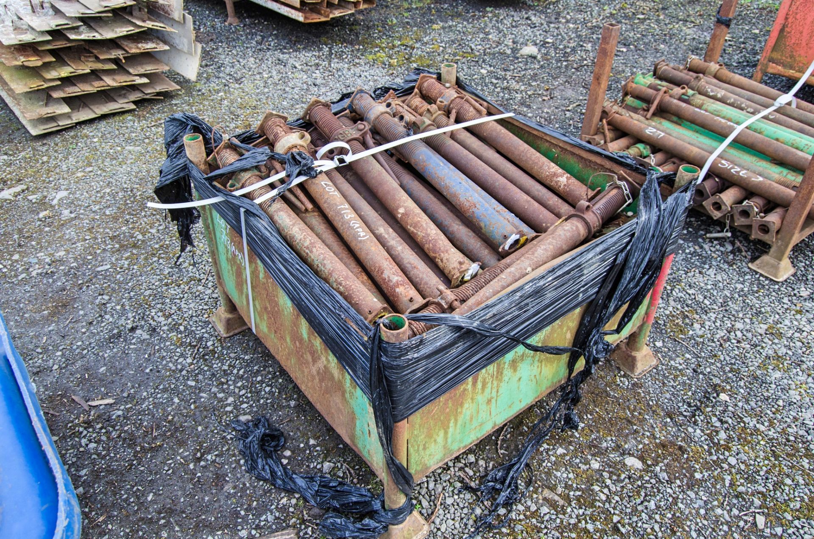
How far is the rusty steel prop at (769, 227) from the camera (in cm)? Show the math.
Edges: (781, 206), (766, 242)
True size ≈ 30.0 cm
Apparent size = √((781 - 766)² + (242 - 206)²) = 39 px
Focal length ≈ 530 px
Depth = focal length · true size / apparent size = 530 · 30.0 / 39 = 407.7 cm
